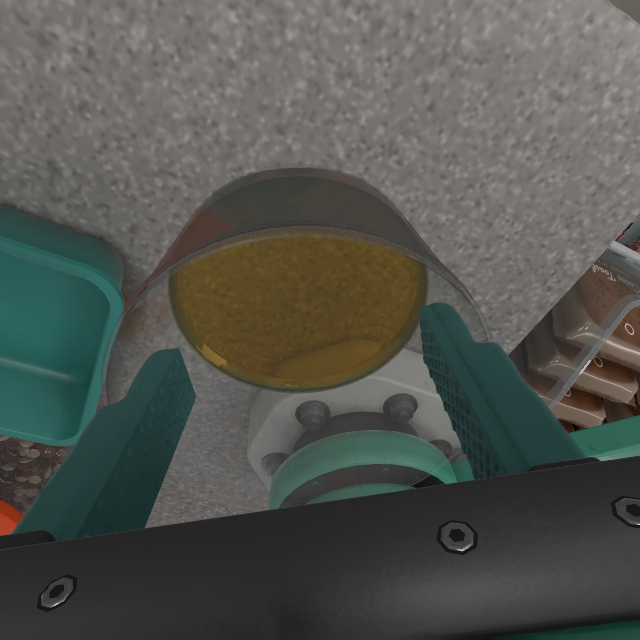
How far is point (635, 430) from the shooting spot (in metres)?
0.322

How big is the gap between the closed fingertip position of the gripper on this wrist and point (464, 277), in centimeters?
21.2

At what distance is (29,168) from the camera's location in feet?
0.876

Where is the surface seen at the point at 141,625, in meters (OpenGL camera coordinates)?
(-0.020, -0.035, -0.053)

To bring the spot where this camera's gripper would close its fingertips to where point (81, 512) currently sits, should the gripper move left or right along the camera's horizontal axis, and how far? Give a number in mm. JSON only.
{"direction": "left", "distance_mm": 41}

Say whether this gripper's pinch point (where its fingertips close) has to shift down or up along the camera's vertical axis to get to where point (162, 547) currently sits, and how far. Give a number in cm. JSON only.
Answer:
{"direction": "down", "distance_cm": 2.0}

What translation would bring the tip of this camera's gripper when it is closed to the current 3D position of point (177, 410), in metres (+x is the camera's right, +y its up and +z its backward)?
(-0.037, -0.016, 0.013)

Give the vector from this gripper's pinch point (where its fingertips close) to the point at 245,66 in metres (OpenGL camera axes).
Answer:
(-0.033, 0.144, -0.090)

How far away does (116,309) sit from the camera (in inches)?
10.36

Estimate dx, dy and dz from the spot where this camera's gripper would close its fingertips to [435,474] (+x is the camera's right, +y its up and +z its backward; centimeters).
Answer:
(8.1, -9.0, -14.9)

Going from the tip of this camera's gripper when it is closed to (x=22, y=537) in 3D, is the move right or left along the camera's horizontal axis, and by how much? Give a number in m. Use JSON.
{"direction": "left", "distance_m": 0.046}

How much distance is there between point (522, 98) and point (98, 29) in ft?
0.743

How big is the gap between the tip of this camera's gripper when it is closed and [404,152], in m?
0.173

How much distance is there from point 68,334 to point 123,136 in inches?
6.10

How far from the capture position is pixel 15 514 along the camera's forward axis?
327mm

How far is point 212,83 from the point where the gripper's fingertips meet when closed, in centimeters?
17.4

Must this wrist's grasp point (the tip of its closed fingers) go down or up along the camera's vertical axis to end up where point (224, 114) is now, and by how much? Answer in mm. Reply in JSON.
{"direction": "up", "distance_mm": 125}

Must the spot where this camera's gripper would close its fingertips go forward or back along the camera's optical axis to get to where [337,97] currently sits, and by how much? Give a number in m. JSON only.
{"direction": "forward", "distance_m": 0.102}

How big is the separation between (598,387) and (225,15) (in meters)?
0.530

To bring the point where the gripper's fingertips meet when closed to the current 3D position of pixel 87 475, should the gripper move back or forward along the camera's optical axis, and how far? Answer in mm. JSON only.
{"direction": "back", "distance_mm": 54}
